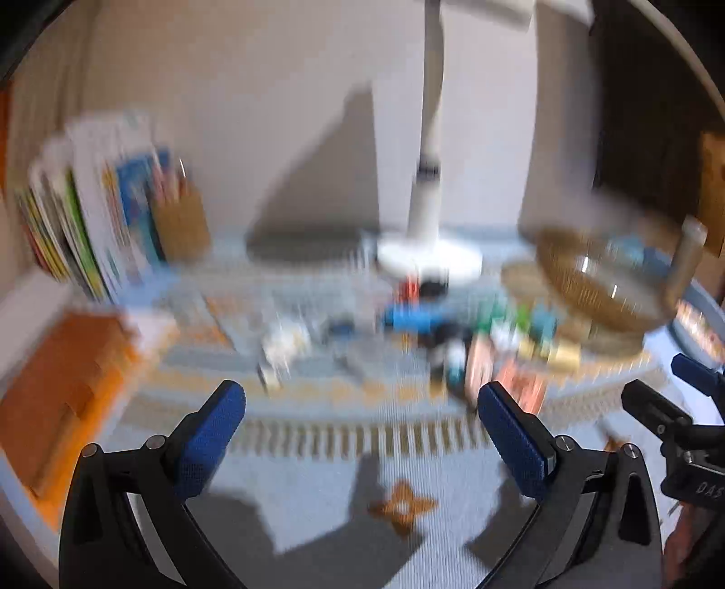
Tell me the distance from the viewpoint to the spot at x=317, y=404. I need it in inches.
=> Roughly 8.4 in.
Depth reading at the spot at x=394, y=459 in inches?
=> The camera is 6.8 in from the spot at x=394, y=459.
What's nearer the camera in this picture, the spot at x=504, y=521 or the spot at x=133, y=290?
=> The spot at x=504, y=521 sits closer.
How far is the spot at x=317, y=404 away from the spot at x=394, y=459 in inches?
=> Approximately 3.0 in.
Tell me the distance between the camera and the spot at x=595, y=268. I need it in inches.
=> I'd estimate 14.3 in.
I'd like the distance from the camera to the spot at x=505, y=471. I need it in inches.
=> Somewhere near 6.2 in.
